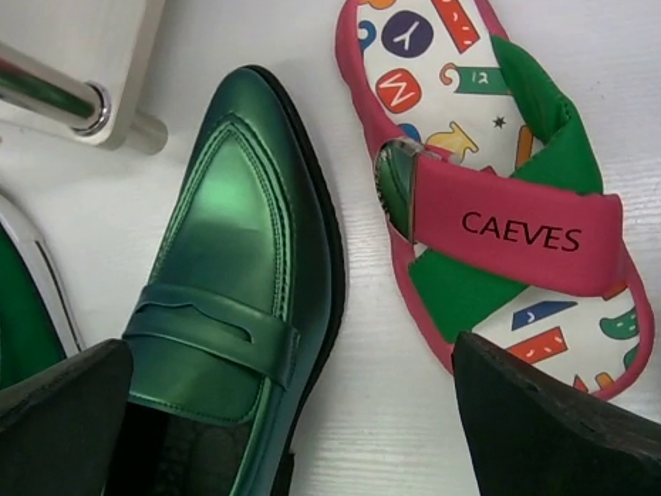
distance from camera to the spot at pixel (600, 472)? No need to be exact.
The spot at pixel (600, 472) sits about 7 cm away.
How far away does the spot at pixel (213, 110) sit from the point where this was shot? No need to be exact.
Estimated at 31 cm.
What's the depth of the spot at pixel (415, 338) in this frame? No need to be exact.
32 cm.
